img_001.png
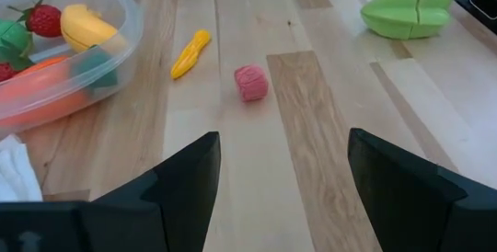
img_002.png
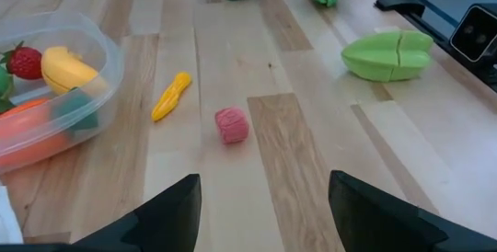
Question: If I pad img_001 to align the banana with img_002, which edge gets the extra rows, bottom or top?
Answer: top

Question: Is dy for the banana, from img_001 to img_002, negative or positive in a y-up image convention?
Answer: negative

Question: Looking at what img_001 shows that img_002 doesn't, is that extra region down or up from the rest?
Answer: down

